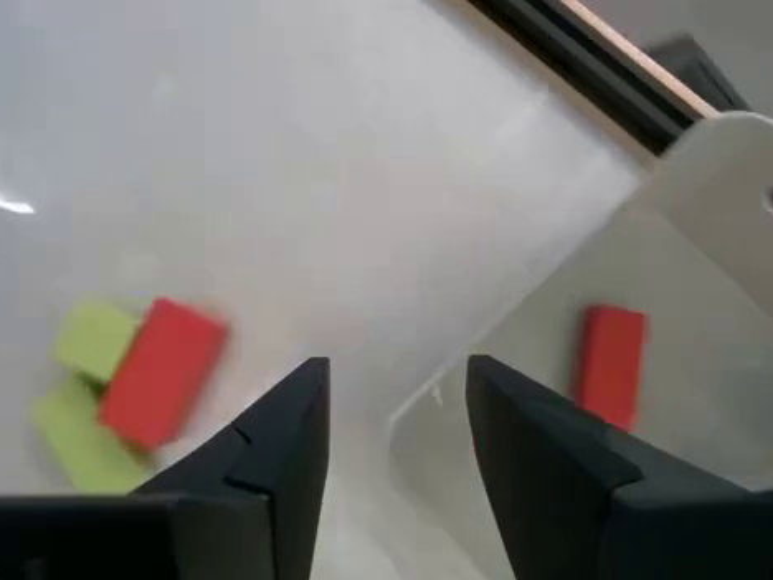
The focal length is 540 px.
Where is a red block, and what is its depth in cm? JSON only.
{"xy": [177, 344], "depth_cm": 23.3}
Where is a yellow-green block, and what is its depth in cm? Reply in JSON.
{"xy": [104, 468], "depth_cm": 23.9}
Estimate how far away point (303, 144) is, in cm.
28.6
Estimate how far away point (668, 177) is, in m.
0.225
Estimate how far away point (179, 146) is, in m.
0.286
